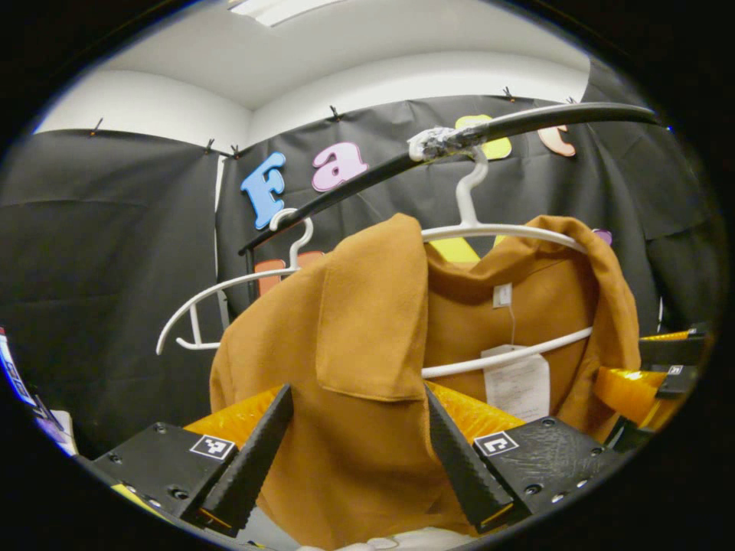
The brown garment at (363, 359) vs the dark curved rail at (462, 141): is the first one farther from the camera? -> no
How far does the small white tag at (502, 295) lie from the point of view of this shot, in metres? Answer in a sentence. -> The camera is separated from the small white tag at (502, 295) by 0.150 metres.
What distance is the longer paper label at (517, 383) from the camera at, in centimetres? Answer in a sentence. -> The depth of the longer paper label at (517, 383) is 12.9 centimetres.
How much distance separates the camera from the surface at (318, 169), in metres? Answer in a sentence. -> Looking through the camera, the surface at (318, 169) is about 0.820 metres away.
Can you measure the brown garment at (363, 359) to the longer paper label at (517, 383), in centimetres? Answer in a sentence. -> The estimated distance from the longer paper label at (517, 383) to the brown garment at (363, 359) is 11.2 centimetres.
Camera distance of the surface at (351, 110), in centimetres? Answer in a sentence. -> The surface at (351, 110) lies at roughly 81.9 centimetres from the camera.
